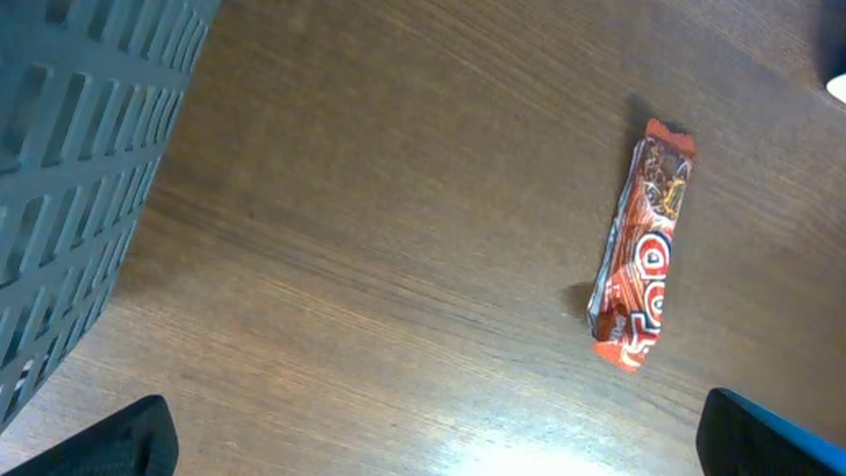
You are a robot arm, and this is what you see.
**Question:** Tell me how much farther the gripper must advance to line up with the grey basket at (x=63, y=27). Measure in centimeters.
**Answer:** Estimated 6.3 cm.

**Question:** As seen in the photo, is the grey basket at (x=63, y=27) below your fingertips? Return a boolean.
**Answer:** False.

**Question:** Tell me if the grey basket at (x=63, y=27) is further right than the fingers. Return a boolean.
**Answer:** false

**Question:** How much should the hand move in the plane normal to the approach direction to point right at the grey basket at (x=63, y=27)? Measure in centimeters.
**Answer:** You'd move 8.9 cm left and 6.1 cm up.

